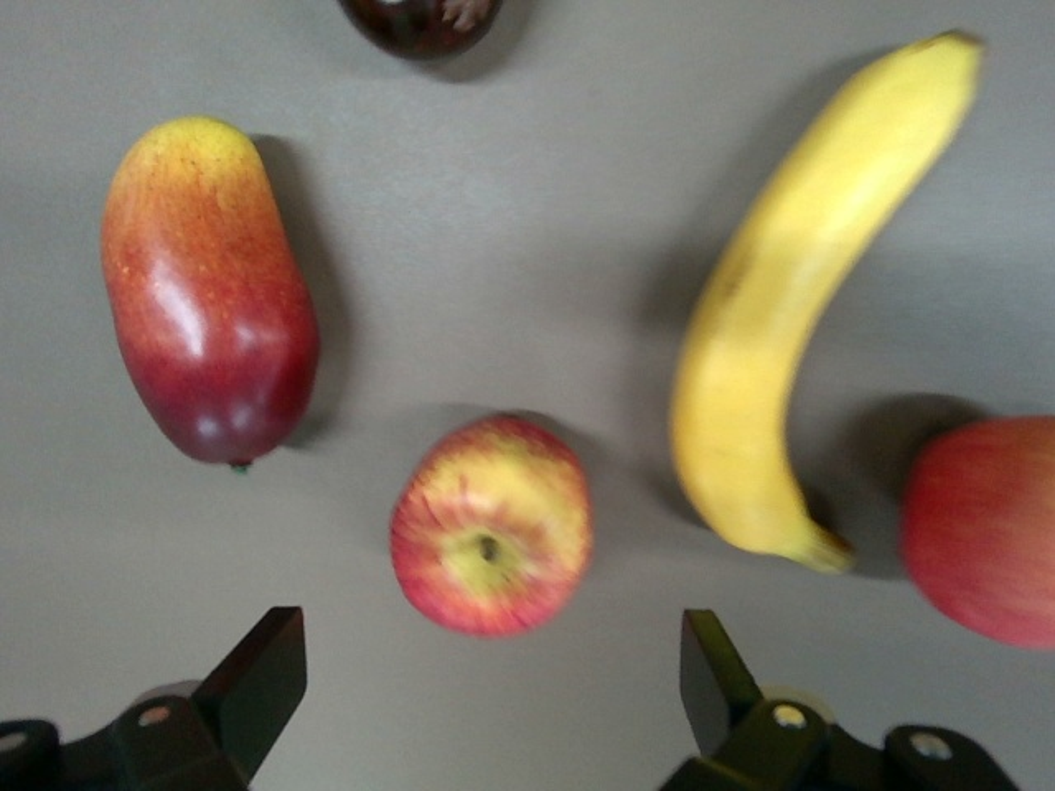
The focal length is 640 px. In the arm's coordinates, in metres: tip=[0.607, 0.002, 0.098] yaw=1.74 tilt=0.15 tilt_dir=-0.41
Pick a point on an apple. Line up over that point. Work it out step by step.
Apple: pixel (492, 526)
Where the gripper would land: (513, 560)
Offset right in the picture ≈ -0.007 m
Offset up in the picture ≈ 0.012 m
Picture right, in the arm's axes = (cos(yaw), sin(yaw)) = (cos(1.74), sin(1.74)) = (-0.168, 0.986)
Picture up, in the arm's axes = (-sin(yaw), cos(yaw)) = (-0.986, -0.168)
Move = offset right × picture right + offset up × picture up = -0.007 × (-0.168, 0.986) + 0.012 × (-0.986, -0.168) = (-0.011, -0.009) m
New position = tip + move = (0.607, 0.002) + (-0.011, -0.009) = (0.596, -0.007) m
Length of the move = √((-0.011)² + (-0.009)²) = 0.014 m
Lined up before the move (within 0.02 m)? 0.014 < 0.02, so yes
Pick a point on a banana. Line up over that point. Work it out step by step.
Banana: pixel (797, 297)
Where the gripper would land: (513, 560)
Offset right in the picture ≈ 0.091 m
Offset up in the picture ≈ 0.083 m
Picture right, in the arm's axes = (cos(yaw), sin(yaw)) = (cos(1.74), sin(1.74)) = (-0.168, 0.986)
Picture up, in the arm's axes = (-sin(yaw), cos(yaw)) = (-0.986, -0.168)
Move = offset right × picture right + offset up × picture up = 0.091 × (-0.168, 0.986) + 0.083 × (-0.986, -0.168) = (-0.097, 0.076) m
New position = tip + move = (0.607, 0.002) + (-0.097, 0.076) = (0.510, 0.078) m
Length of the move = √((-0.097)² + 0.076²) = 0.123 m
Lined up before the move (within 0.02 m)? 0.123 ≥ 0.02, so no
